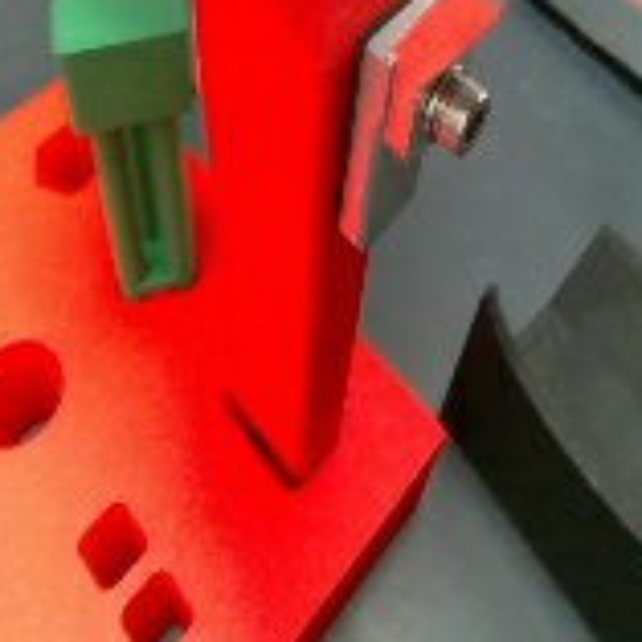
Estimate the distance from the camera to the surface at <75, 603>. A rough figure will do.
21 cm

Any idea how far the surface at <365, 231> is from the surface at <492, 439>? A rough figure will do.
16 cm

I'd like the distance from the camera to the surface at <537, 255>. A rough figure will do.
36 cm

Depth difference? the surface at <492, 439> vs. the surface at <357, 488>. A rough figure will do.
4 cm

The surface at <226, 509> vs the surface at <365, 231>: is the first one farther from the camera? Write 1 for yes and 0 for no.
1

